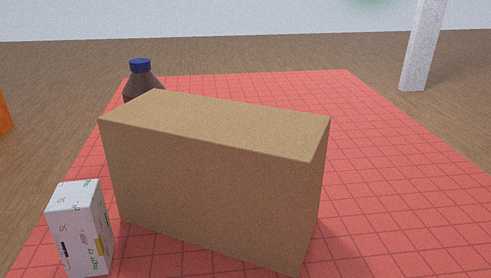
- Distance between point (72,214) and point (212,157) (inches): 5.2
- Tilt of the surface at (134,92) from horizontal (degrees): 56
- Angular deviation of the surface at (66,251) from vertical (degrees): 0
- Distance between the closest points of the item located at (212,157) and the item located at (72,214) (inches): 1.2
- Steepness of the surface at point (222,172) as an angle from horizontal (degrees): 90
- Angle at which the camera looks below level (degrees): 29
